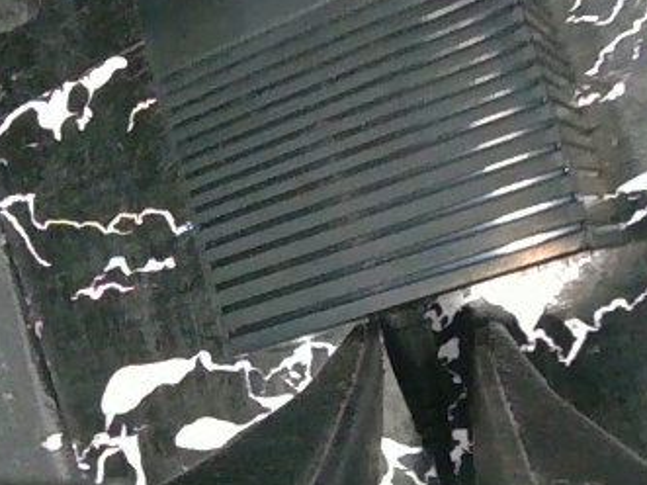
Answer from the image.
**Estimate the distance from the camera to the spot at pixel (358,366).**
around 130 millimeters

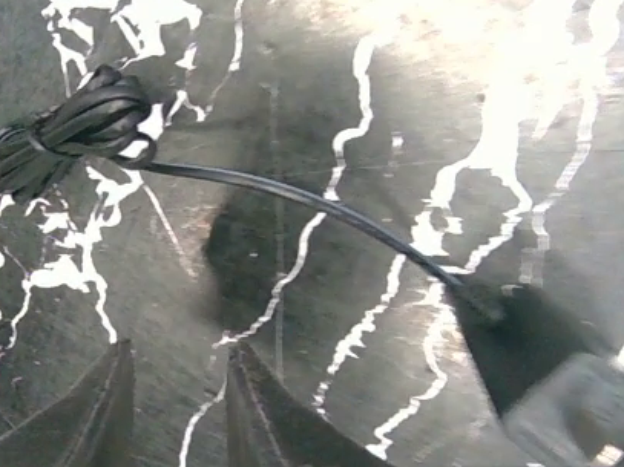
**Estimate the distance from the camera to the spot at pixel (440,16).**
around 180 millimeters

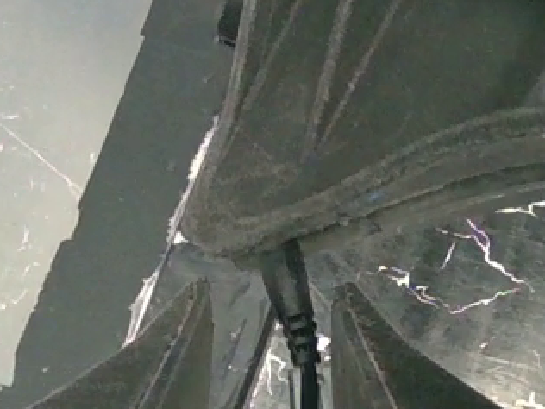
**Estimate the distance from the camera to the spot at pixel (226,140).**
around 149 millimeters

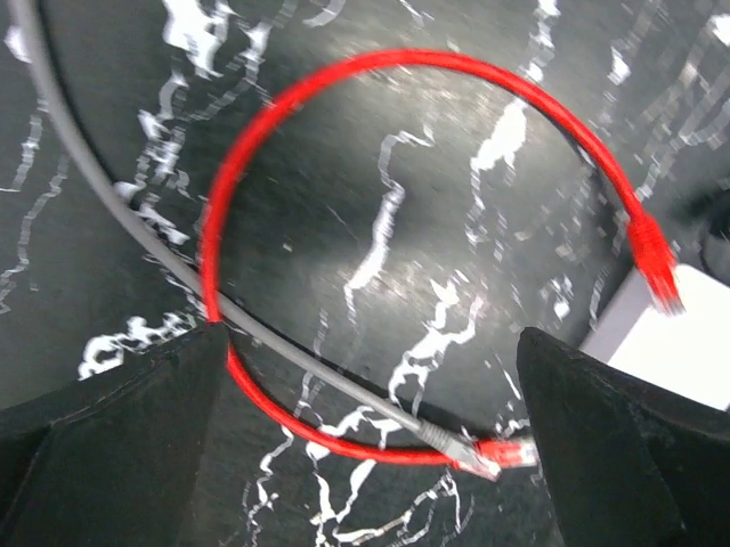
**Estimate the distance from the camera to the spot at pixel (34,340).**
around 210 millimeters

